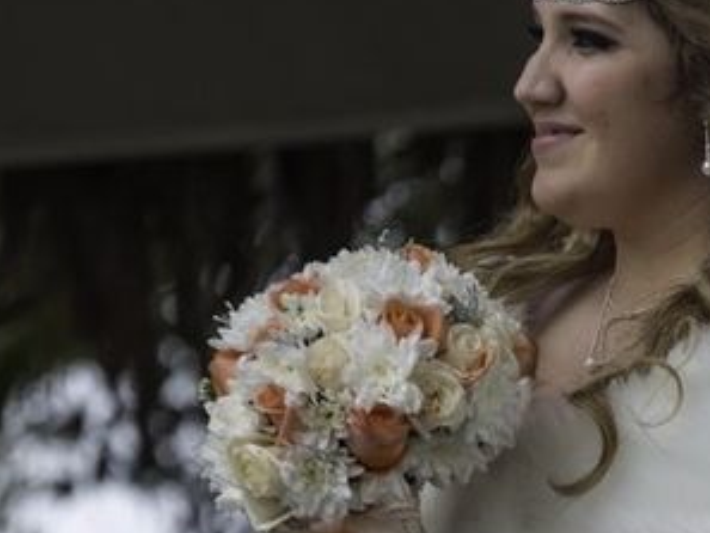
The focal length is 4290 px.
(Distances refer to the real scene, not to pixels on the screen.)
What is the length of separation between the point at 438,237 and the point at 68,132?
1.17 metres

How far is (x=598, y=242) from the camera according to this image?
4818 mm

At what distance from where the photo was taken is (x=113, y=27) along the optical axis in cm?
834

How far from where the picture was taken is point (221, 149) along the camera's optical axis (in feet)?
30.2

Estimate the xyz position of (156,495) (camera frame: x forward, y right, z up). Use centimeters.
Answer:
(1263, -58, -67)

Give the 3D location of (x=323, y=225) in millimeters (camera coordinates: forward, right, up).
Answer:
(9525, -69, 90)

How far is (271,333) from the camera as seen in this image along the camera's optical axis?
13.6ft

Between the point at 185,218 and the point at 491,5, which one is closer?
the point at 491,5

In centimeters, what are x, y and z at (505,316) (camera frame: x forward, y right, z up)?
(428, 15, -5)

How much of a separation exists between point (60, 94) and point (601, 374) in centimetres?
450

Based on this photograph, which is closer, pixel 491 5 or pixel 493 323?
pixel 493 323

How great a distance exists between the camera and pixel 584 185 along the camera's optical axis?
443 cm

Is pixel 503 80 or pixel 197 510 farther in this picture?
pixel 197 510

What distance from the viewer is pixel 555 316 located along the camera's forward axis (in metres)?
4.74

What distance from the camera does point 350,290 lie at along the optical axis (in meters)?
4.14

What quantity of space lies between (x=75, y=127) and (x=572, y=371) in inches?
179

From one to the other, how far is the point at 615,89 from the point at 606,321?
299 mm

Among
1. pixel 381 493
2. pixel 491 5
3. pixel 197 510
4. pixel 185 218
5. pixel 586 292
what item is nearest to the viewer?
pixel 381 493

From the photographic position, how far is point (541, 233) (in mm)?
4982

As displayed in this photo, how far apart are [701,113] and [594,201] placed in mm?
147

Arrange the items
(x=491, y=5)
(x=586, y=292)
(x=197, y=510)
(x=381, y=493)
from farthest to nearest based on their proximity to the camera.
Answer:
(x=197, y=510)
(x=491, y=5)
(x=586, y=292)
(x=381, y=493)

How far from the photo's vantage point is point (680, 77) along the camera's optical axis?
4420 millimetres

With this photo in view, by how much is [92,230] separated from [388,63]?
4.43 ft
